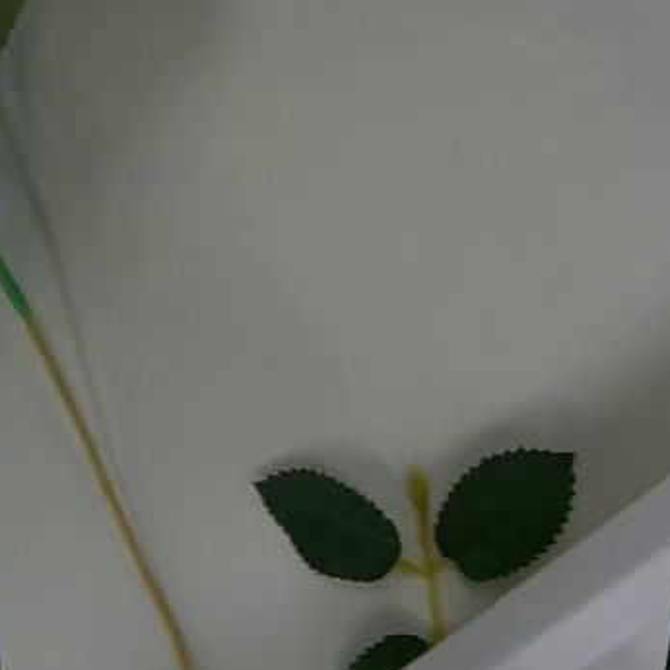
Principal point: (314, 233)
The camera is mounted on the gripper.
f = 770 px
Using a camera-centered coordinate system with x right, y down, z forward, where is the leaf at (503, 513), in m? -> [0.052, 0.078, 0.211]
